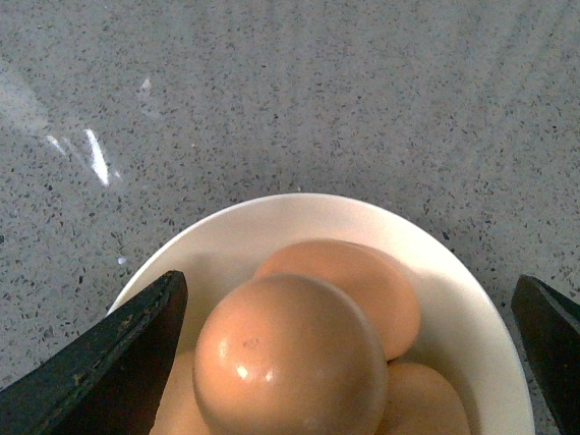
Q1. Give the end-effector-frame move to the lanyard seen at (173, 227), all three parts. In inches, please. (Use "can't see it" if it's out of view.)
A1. can't see it

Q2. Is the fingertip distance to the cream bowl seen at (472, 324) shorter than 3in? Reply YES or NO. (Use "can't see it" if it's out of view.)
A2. YES

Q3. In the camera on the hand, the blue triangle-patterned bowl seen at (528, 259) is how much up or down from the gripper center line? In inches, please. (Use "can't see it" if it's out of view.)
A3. can't see it

